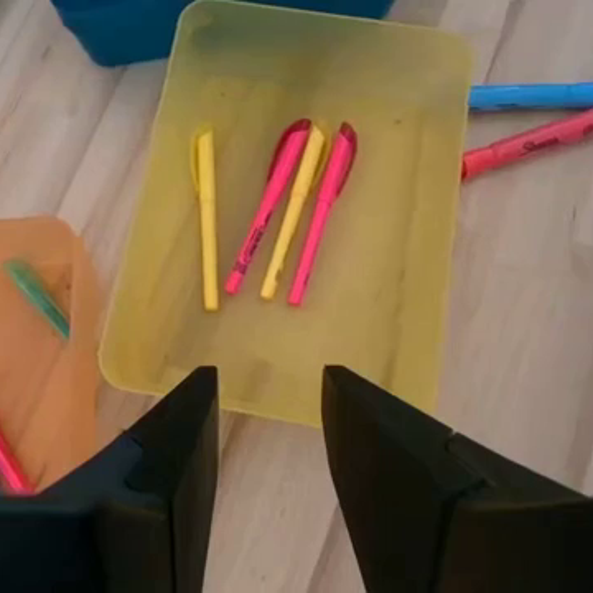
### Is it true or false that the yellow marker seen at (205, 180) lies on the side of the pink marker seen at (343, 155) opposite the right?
true

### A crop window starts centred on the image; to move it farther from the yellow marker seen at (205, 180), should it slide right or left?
right

